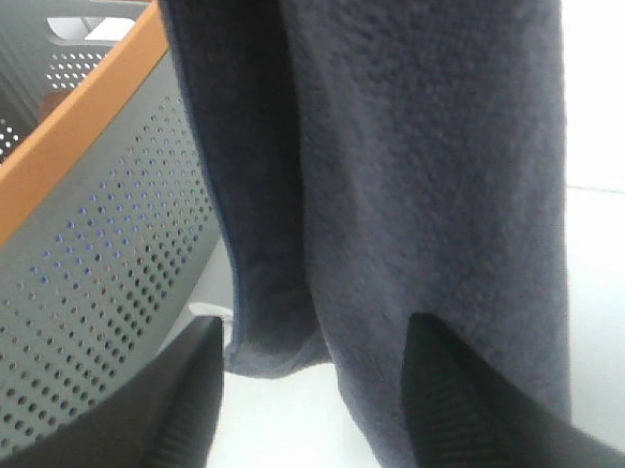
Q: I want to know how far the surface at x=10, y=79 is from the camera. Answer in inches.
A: 19.8 in
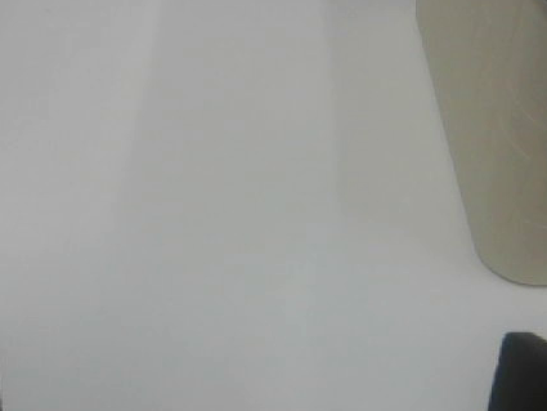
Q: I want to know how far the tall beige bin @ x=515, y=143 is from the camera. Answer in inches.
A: 13.5 in
